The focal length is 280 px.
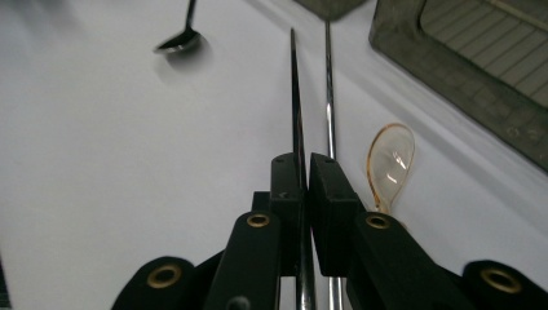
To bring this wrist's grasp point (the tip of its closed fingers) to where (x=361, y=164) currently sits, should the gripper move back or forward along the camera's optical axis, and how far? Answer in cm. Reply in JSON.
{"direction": "forward", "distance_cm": 4.9}

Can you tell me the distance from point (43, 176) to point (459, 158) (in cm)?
26.0

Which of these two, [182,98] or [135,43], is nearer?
[182,98]

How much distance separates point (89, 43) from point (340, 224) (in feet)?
0.92

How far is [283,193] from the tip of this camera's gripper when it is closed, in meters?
0.04

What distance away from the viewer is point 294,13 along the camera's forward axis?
23.3cm

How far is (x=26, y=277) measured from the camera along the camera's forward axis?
0.15 m

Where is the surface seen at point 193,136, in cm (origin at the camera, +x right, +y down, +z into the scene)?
(-5.3, -1.3, 18.6)

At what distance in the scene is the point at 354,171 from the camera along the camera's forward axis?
16.0 cm

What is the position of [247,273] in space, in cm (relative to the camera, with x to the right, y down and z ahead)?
(-0.5, 2.1, 5.1)

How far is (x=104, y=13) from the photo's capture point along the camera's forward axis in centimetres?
26.9

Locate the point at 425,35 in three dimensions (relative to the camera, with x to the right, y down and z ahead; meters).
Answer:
(0.087, -0.069, 0.160)

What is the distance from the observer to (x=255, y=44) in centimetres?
22.1

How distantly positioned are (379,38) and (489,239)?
0.452ft

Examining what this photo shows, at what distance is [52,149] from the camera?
0.20 meters

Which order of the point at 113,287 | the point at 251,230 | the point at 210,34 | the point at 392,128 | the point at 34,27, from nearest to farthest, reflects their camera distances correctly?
the point at 251,230, the point at 113,287, the point at 392,128, the point at 210,34, the point at 34,27

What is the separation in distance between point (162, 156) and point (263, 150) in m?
0.07

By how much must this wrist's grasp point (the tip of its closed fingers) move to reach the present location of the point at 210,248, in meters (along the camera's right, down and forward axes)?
(-0.043, 0.043, 0.036)

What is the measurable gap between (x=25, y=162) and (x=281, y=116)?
7.04 inches

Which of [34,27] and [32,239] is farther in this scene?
[34,27]

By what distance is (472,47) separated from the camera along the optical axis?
192mm

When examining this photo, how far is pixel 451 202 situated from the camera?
0.15m

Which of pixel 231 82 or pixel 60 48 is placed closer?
pixel 231 82

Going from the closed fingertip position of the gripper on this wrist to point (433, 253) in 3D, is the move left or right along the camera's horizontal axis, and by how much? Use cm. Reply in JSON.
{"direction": "right", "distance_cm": 6.9}

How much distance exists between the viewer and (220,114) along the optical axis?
0.19 m

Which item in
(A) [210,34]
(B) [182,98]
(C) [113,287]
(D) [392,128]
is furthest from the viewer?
(A) [210,34]

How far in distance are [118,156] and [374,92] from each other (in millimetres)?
175
